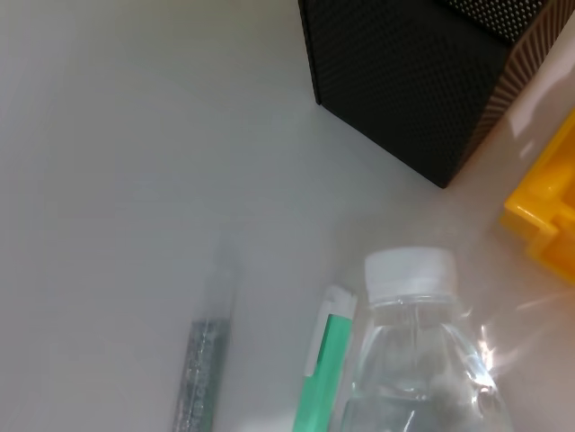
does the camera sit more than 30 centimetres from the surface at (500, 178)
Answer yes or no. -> no
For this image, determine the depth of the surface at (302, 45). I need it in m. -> 0.259 metres
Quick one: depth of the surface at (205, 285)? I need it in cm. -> 23.3 centimetres
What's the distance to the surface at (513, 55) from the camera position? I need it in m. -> 0.136 metres
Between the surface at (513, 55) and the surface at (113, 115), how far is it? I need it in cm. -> 18.7 centimetres
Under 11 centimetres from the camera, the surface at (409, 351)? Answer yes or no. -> no
